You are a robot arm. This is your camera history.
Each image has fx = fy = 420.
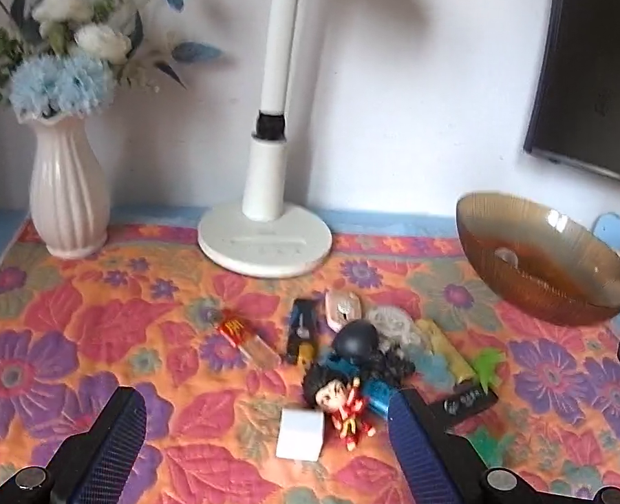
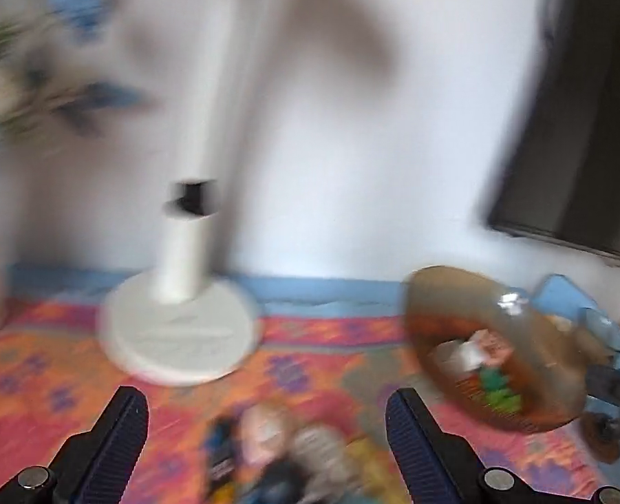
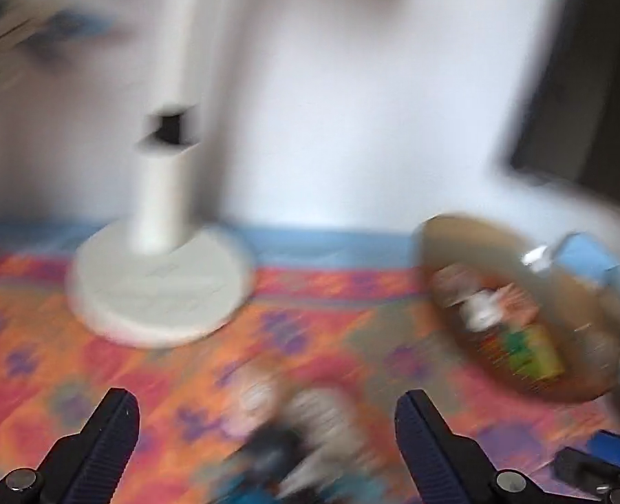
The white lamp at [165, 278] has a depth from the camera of 34.5cm.
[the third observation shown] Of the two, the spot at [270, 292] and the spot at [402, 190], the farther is the spot at [402, 190].
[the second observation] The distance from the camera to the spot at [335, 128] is 48.1cm.
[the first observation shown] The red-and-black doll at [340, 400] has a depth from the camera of 28.7cm.
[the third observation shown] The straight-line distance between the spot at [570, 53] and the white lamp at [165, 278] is 48.0cm.
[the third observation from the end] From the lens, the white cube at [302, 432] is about 25.5cm away.
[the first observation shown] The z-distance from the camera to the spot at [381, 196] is 64.0cm.
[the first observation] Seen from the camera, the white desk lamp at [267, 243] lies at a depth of 47.1cm.
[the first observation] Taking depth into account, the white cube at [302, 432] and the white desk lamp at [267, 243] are 25.3cm apart.
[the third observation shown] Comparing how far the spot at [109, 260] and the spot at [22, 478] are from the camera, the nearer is the spot at [22, 478].
